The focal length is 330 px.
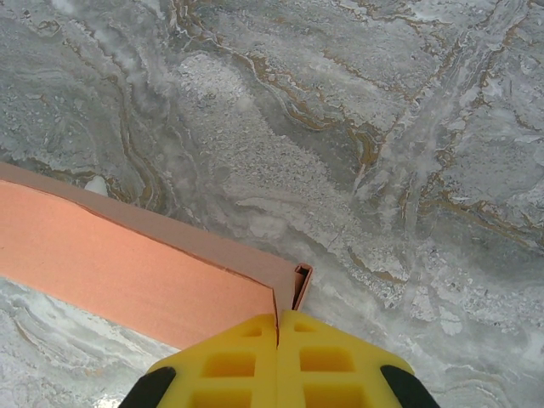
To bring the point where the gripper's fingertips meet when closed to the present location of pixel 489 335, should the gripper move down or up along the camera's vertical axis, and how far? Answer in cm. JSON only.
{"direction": "down", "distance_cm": 4.1}

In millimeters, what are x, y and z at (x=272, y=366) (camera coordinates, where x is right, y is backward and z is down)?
(0, -64, 32)

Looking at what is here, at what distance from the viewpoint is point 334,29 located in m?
0.247

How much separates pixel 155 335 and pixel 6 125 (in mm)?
257

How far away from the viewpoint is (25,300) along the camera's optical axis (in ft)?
0.778

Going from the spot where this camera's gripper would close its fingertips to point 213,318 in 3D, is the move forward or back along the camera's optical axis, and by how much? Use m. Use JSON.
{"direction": "forward", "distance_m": 0.021}

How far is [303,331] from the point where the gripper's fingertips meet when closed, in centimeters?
1.5

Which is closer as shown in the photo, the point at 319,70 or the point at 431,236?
the point at 431,236

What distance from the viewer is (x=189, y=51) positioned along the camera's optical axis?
10.29 inches

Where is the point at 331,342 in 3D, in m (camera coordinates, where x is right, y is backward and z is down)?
(0.013, -0.073, 0.031)

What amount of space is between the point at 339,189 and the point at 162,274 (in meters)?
0.137

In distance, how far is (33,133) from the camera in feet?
0.874

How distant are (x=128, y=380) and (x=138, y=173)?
141mm

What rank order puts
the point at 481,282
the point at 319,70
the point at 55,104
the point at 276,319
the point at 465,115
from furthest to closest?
the point at 55,104 > the point at 319,70 > the point at 465,115 > the point at 481,282 > the point at 276,319

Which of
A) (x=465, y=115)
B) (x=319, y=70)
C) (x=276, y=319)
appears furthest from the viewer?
(x=319, y=70)

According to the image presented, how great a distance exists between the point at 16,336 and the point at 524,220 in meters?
0.347

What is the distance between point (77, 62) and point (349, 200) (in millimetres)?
250

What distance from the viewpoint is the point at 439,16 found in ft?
0.778

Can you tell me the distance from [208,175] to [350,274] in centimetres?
11.8

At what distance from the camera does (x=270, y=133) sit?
0.237 meters

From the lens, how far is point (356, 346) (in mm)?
71

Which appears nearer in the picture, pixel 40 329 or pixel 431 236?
pixel 431 236

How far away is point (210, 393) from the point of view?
59 millimetres

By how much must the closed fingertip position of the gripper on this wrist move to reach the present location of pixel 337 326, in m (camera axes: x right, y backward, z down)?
(0.038, -0.111, 0.040)

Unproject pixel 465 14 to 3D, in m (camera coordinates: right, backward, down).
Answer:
(0.137, -0.235, -0.135)

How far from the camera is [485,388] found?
186 mm

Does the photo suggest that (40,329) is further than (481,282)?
Yes
